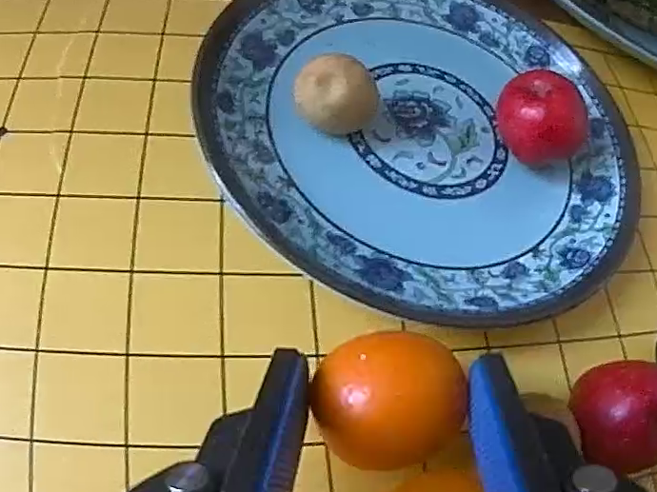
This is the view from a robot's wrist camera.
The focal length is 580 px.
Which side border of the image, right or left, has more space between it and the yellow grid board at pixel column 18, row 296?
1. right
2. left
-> 1.
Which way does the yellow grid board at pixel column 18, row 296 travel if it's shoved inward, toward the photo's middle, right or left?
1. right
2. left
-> 1.
